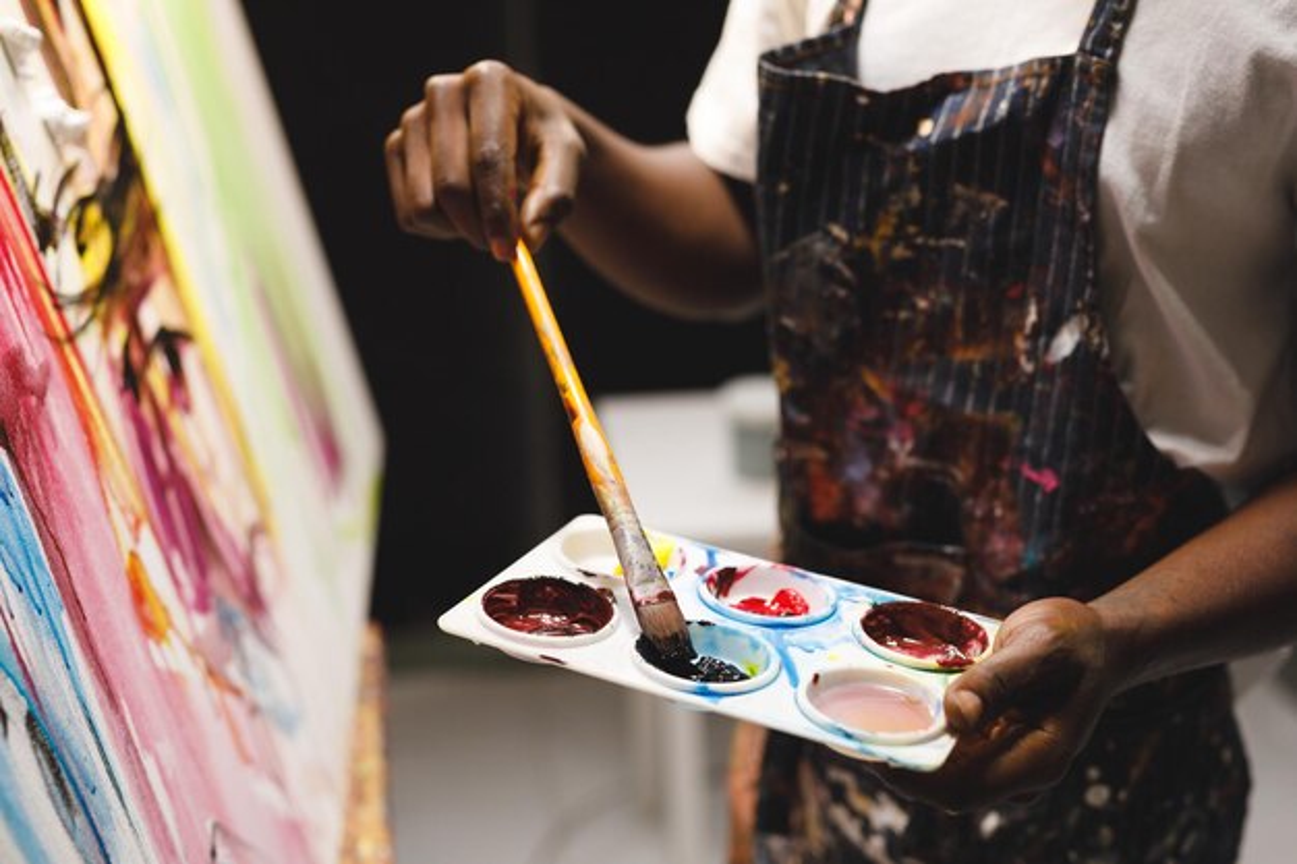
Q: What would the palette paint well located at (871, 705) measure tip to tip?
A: approx. 5.8 cm
